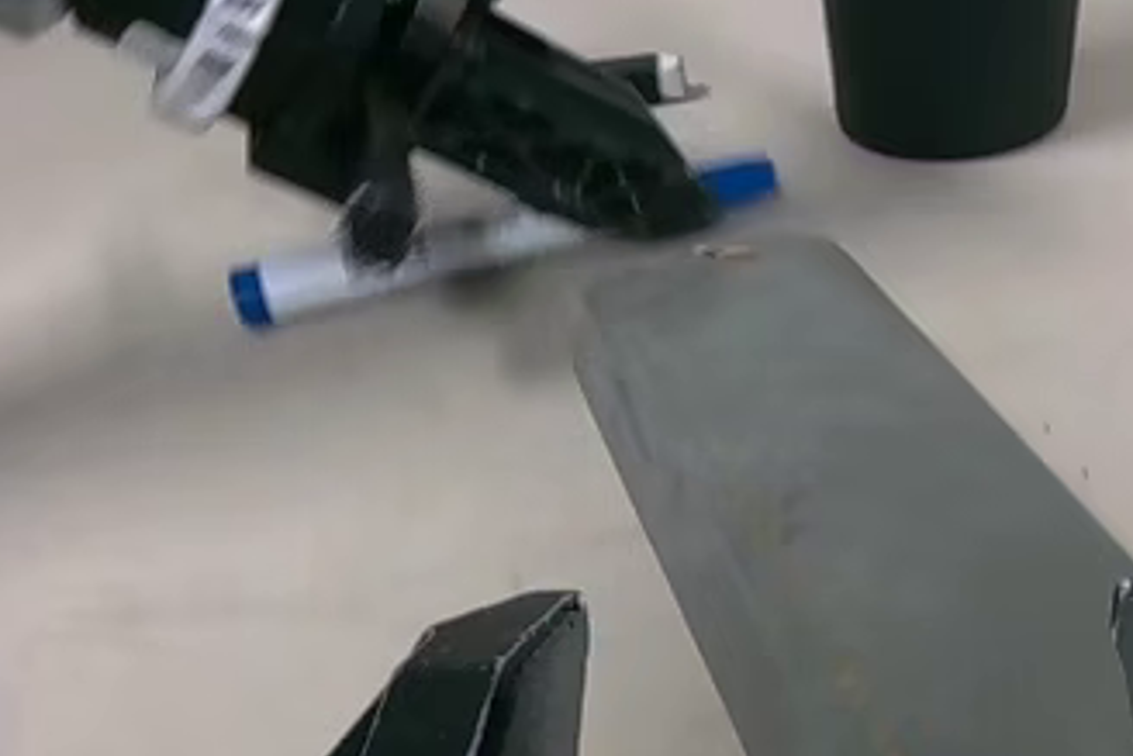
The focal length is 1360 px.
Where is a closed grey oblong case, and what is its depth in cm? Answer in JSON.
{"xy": [858, 623], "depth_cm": 17.4}
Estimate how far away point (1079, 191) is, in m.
0.32
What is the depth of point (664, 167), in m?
0.30
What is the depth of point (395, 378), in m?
0.29
